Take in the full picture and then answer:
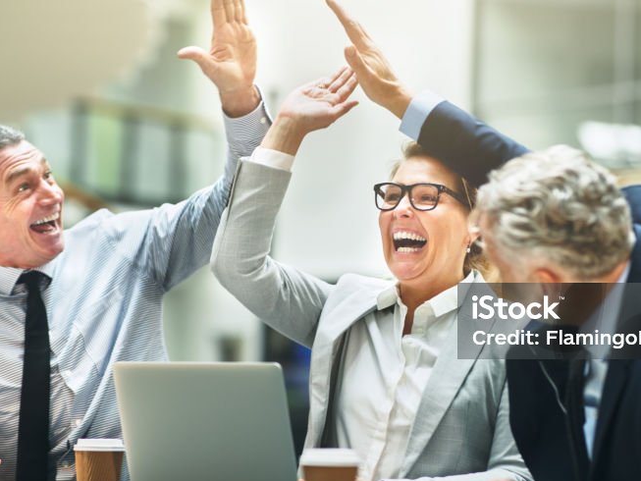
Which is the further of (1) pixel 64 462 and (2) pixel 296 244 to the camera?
(2) pixel 296 244

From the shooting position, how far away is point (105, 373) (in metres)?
2.92

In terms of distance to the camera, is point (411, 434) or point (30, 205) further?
point (30, 205)

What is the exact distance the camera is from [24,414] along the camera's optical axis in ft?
9.24

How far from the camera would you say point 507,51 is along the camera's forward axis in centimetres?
1118

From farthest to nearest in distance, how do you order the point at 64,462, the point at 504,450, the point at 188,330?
the point at 188,330
the point at 64,462
the point at 504,450

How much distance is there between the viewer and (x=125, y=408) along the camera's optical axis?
7.56 feet

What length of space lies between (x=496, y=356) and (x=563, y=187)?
578mm

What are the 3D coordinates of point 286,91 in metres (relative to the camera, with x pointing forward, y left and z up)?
(11.03, 0.32, 1.37)

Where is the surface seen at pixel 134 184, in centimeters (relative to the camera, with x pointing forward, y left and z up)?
(1508, 232, 71)

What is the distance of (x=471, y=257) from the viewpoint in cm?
267

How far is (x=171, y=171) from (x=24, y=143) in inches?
493

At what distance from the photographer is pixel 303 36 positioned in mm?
10576

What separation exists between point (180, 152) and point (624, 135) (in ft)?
23.0

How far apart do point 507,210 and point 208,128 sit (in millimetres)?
13786

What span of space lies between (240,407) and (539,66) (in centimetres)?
927

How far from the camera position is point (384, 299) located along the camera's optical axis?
2.64 meters

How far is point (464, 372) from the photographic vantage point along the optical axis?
2.47 metres

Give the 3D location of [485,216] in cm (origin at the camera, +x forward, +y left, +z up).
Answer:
(207, -28, 4)

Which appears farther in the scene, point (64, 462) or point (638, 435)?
point (64, 462)

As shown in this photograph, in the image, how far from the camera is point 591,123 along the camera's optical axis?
10135 mm

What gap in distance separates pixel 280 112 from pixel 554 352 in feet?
2.78

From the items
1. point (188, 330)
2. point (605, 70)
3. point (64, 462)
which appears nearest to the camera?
point (64, 462)
